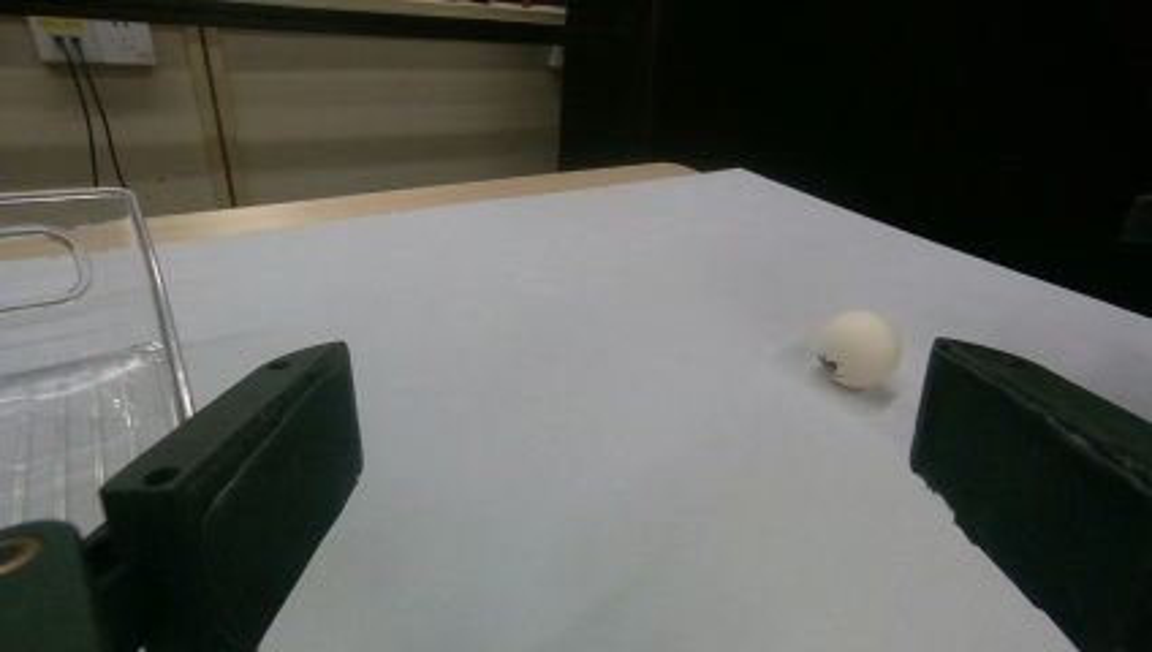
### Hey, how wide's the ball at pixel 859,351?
38 millimeters

